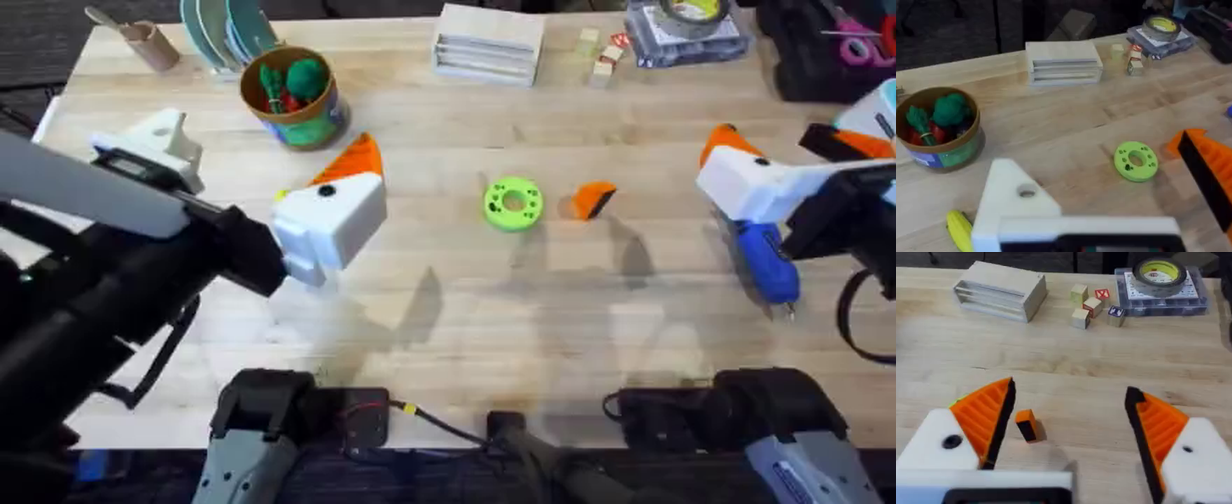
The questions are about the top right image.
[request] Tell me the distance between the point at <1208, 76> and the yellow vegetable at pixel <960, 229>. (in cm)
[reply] 75.0 centimeters.
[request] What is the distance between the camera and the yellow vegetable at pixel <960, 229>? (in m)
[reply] 0.389 meters.
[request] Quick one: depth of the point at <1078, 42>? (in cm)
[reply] 69.1 centimeters.
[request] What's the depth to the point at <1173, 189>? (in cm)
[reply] 50.7 centimeters.
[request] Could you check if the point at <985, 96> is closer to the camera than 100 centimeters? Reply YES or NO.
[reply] YES.
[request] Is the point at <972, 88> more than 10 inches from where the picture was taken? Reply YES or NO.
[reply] YES.
